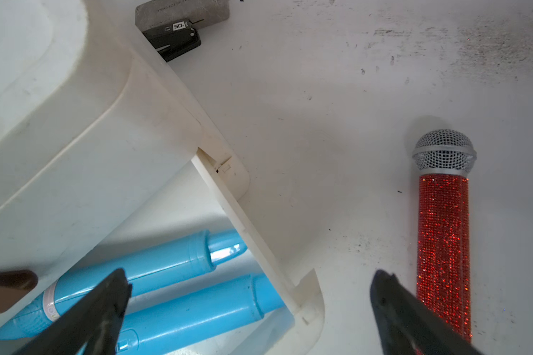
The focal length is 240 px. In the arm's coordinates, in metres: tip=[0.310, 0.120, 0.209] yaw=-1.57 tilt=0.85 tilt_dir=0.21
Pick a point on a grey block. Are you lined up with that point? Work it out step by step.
Grey block: at (198, 3)
Going straight down, the gripper lands at: (285, 258)
Error right in the picture ≈ -0.119 m
Error up in the picture ≈ 0.353 m
Picture right, in the arm's axes = (cos(yaw), sin(yaw)) = (cos(-1.57), sin(-1.57)) = (0.001, -1.000)
Picture up, in the arm's axes = (-sin(yaw), cos(yaw)) = (1.000, 0.001)
Move = error right × picture right + error up × picture up = -0.119 × (0.001, -1.000) + 0.353 × (1.000, 0.001) = (0.353, 0.119) m
Goal = tip + move = (0.310, 0.120) + (0.353, 0.119) = (0.663, 0.239) m
Distance to move = √(0.353² + 0.119²) = 0.373 m
Lined up (within 0.02 m)? 0.373 ≥ 0.02, so no
